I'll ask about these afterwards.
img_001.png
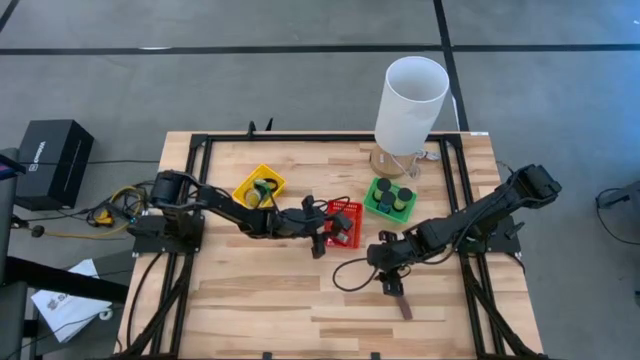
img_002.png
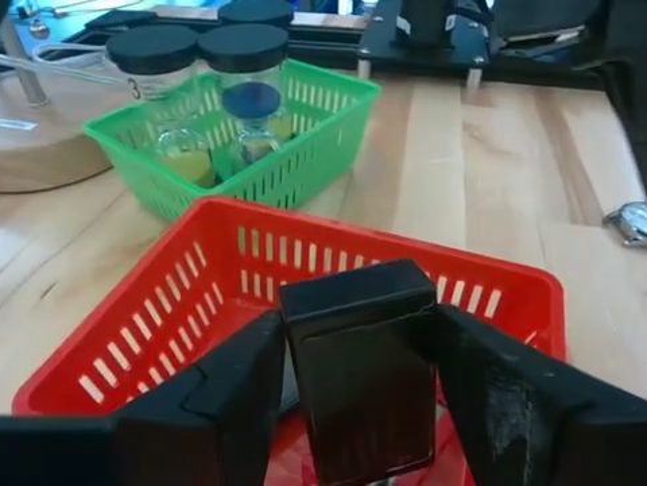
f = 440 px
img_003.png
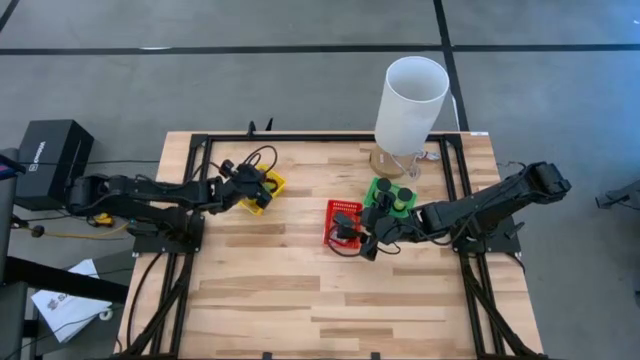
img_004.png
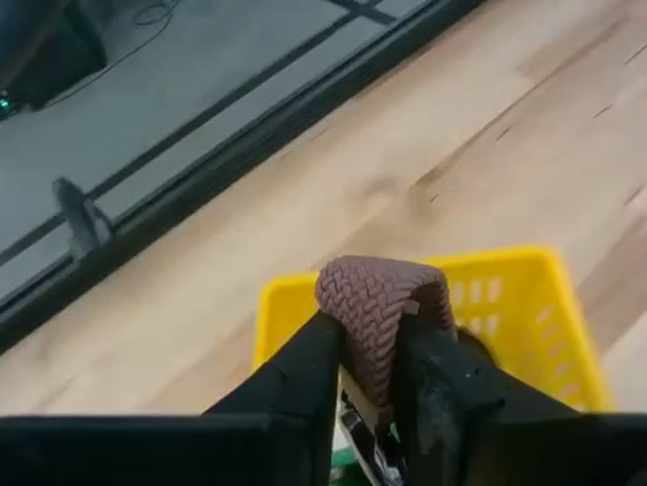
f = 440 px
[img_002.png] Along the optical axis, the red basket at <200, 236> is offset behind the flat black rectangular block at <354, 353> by ten centimetres.
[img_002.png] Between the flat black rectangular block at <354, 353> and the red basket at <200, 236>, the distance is twelve centimetres.
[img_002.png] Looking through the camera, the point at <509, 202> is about twenty-nine centimetres away.
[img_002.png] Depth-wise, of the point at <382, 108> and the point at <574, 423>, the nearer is the point at <574, 423>.
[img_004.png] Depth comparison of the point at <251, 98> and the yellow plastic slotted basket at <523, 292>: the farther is the point at <251, 98>.
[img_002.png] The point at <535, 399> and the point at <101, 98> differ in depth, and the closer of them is the point at <535, 399>.
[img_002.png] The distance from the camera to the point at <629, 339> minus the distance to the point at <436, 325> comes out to eleven centimetres.
